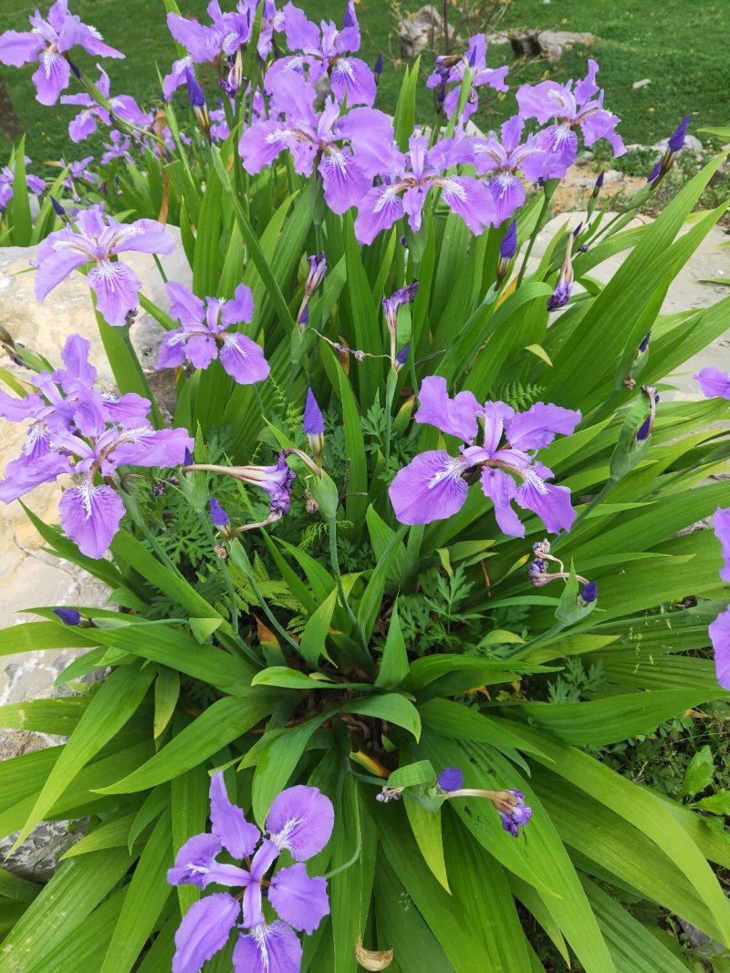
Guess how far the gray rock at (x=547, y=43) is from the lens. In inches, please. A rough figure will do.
117in

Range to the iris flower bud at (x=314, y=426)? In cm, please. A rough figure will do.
40cm

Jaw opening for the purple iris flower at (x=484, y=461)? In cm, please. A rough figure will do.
9cm

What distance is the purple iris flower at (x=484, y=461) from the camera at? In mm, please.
403mm

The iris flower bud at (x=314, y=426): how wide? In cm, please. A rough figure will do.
1cm

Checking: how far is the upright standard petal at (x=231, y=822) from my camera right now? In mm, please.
367mm

